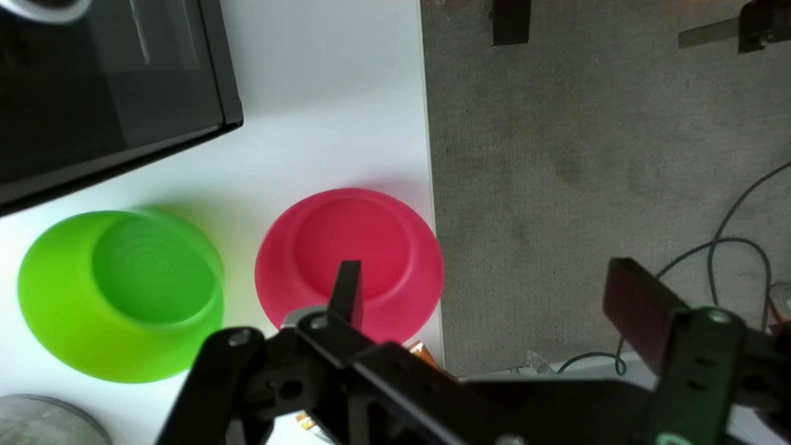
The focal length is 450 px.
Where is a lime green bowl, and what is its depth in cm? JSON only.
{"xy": [124, 297], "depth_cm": 33.4}
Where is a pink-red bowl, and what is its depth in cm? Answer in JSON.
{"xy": [349, 247], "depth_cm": 32.9}
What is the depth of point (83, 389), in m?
0.35
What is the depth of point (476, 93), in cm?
102.5
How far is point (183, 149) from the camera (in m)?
0.21
